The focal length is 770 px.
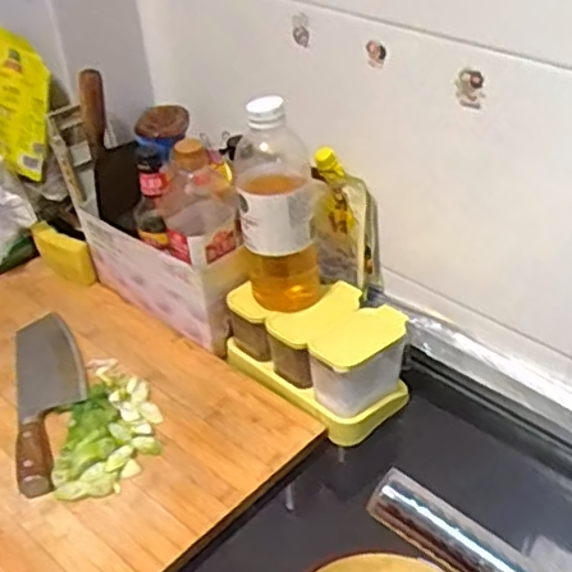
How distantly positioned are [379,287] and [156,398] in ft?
0.94

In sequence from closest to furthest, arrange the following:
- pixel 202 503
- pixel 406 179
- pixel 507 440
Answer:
1. pixel 202 503
2. pixel 507 440
3. pixel 406 179

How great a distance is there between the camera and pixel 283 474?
77.3 centimetres

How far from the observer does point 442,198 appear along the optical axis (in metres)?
0.92

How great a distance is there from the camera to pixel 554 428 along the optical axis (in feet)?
2.63

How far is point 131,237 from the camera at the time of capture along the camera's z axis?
0.90 metres

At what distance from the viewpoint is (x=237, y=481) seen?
76.5cm

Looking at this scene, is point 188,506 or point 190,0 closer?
point 188,506

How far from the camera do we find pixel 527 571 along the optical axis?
0.43 meters

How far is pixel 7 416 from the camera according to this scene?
837 millimetres

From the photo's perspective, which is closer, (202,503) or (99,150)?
(202,503)

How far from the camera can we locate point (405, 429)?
90.0cm

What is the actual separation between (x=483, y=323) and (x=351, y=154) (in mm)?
245

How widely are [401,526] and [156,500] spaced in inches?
14.76

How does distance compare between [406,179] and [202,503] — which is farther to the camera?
[406,179]

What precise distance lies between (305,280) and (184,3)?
39.2 cm

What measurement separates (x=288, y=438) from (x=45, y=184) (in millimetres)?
467

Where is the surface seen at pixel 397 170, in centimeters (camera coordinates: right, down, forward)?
(13.2, -13.6, 90.8)

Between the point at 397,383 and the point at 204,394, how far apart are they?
216 mm

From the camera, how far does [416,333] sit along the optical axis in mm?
884

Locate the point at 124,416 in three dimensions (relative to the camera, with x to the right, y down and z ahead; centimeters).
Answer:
(-17.3, 14.0, 82.0)

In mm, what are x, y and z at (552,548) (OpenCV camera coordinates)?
(281, 277, 795)

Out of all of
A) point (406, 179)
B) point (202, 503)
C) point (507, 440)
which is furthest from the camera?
point (406, 179)
